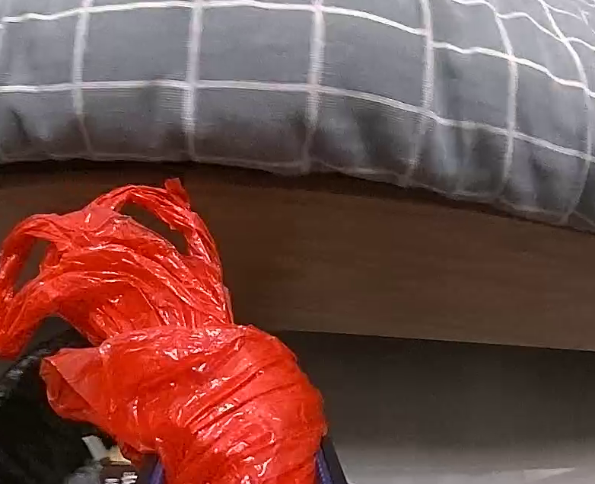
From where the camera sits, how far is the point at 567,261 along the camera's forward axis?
285mm

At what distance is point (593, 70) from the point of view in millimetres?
204

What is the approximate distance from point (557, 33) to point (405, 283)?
0.633ft

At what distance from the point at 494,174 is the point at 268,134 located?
105 mm

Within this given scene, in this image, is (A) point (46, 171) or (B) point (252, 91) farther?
(A) point (46, 171)

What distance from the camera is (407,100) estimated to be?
0.189 m

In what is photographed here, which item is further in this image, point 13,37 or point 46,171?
point 46,171

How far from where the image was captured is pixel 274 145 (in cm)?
19.4

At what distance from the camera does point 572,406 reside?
63.4 cm

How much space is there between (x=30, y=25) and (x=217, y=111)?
10.0cm

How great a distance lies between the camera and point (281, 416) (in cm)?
9.9

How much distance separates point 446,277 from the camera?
12.11 inches

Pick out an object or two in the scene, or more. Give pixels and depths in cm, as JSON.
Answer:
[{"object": "grey checked quilt", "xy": [271, 32], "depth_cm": 17.8}, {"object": "knotted red plastic bag", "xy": [204, 406], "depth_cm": 9.8}]

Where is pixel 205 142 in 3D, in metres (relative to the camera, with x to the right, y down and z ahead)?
(-0.037, -0.043, 0.192)

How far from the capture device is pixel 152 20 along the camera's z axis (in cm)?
17.6

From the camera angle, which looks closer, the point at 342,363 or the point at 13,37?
the point at 13,37

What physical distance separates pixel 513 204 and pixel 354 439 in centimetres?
45.3

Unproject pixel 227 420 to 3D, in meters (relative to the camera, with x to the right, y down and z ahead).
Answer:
(-0.015, 0.038, 0.096)
